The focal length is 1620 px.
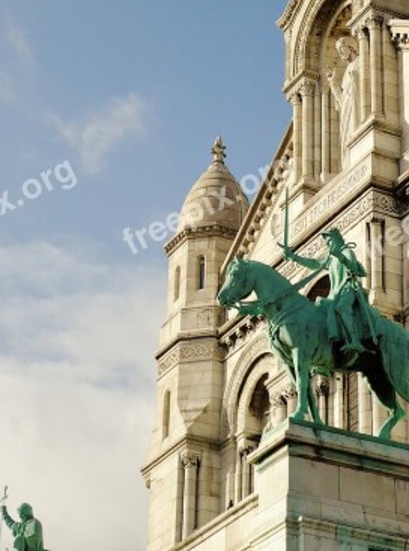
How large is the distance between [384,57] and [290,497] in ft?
57.8

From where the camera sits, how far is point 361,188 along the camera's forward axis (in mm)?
39840

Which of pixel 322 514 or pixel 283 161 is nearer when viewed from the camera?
pixel 322 514

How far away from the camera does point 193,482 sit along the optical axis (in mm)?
44532

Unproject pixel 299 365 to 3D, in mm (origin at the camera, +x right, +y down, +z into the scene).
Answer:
(1750, 1640, 29681)

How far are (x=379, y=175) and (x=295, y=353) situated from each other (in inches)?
431

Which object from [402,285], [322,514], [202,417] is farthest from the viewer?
[202,417]

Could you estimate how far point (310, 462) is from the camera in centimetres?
2786

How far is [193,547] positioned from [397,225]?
11401 millimetres

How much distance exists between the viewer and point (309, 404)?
1159 inches

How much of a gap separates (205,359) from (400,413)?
16104 mm

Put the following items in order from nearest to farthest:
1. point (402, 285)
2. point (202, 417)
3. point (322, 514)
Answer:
1. point (322, 514)
2. point (402, 285)
3. point (202, 417)

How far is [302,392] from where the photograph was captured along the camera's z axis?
96.1 feet

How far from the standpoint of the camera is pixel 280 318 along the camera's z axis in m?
30.1

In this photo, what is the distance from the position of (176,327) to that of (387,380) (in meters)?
17.4

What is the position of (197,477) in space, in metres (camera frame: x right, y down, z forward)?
(-0.18, 5.56, 44.59)

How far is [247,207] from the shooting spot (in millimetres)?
49211

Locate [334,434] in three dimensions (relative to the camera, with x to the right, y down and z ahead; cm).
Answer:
(228, 278, 2842)

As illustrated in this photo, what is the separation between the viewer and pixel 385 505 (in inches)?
1108

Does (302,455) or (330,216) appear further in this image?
(330,216)

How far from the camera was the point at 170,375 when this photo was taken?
46729 mm

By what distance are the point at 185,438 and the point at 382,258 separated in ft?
30.3

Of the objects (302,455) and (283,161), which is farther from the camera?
(283,161)
